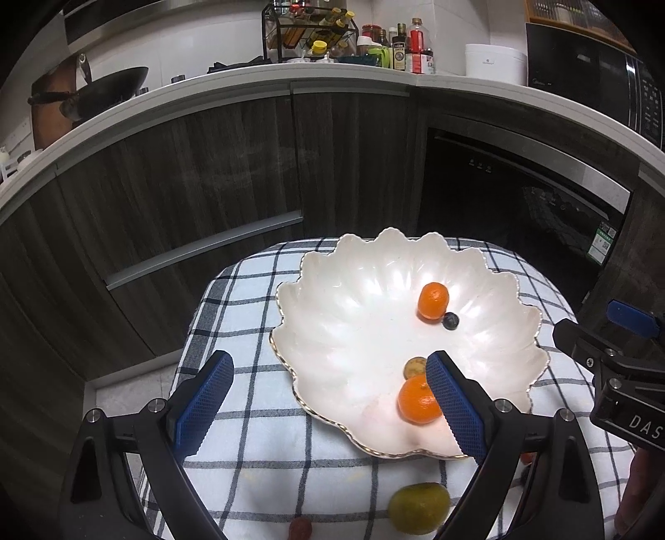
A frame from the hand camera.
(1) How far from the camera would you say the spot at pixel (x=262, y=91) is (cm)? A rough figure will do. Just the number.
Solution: 43
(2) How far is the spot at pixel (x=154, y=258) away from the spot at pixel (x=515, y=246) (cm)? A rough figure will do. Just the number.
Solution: 92
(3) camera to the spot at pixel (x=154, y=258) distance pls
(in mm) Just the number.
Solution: 540
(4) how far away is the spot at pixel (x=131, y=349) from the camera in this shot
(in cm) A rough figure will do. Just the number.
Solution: 64
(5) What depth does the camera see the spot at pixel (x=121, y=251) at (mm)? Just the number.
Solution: 477
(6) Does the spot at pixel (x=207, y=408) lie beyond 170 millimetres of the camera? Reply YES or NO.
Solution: NO
